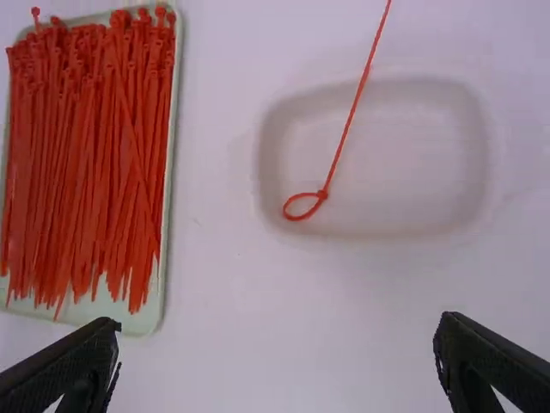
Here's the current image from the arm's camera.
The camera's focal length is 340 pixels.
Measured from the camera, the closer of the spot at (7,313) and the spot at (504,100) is the spot at (504,100).
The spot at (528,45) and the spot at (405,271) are 21.0 cm apart.
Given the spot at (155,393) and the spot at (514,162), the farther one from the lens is the spot at (155,393).
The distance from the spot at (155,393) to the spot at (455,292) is 31.6 cm.
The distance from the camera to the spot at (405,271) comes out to 28.9 cm.
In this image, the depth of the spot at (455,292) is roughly 27.6 cm.
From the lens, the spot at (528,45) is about 27.2 cm away.
